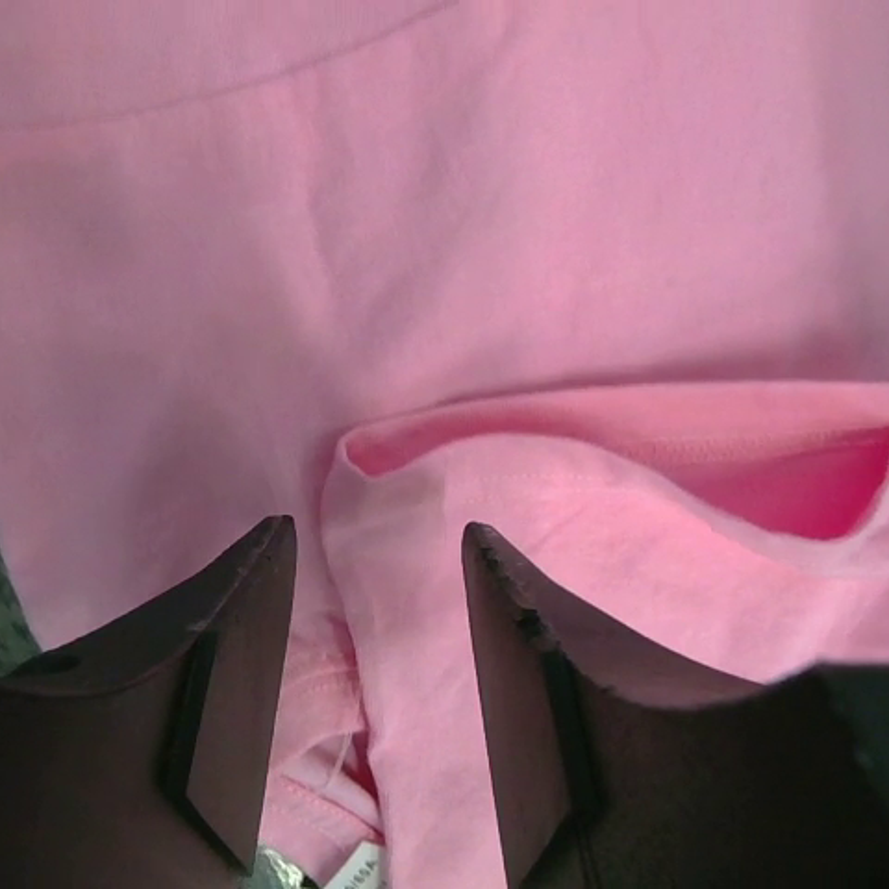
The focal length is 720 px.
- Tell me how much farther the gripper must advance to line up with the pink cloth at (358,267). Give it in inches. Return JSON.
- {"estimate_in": 1.6}
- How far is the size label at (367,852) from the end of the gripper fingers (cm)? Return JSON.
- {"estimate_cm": 9.0}
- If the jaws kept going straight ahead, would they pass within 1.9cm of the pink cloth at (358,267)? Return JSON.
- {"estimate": false}
